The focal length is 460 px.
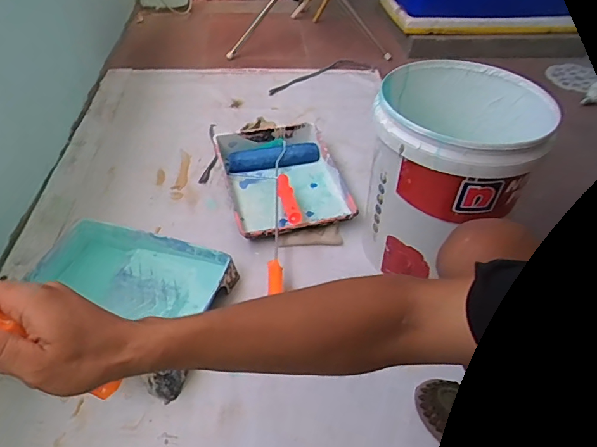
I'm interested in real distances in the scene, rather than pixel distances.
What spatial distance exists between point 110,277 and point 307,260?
0.387 metres

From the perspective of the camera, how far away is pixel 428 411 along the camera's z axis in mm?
705

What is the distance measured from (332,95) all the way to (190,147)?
0.494 metres

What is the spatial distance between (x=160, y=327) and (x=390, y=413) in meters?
0.498

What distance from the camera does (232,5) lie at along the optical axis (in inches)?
75.43

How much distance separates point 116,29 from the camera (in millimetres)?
1568

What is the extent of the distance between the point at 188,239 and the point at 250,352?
655 millimetres

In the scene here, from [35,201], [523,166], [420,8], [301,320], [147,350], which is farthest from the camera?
[420,8]

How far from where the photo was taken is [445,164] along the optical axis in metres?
0.687

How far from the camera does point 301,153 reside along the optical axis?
1130 millimetres

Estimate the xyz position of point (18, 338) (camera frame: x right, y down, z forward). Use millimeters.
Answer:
(-189, 78, 309)

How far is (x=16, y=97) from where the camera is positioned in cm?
111.7

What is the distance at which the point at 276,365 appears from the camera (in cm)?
37.9

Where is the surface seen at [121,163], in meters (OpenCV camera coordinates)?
(-0.443, -0.150, 1.150)

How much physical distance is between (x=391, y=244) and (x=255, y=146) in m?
0.459

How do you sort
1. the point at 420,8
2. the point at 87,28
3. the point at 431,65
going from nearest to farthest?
1. the point at 431,65
2. the point at 87,28
3. the point at 420,8

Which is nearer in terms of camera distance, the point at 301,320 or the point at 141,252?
the point at 301,320

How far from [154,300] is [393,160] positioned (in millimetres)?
491

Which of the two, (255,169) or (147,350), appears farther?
(255,169)

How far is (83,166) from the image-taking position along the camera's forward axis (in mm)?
1133

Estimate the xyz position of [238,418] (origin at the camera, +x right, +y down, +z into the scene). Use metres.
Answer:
(-0.092, 0.301, 0.704)

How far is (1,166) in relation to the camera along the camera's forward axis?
101.7cm

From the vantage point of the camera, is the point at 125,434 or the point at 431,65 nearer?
the point at 125,434
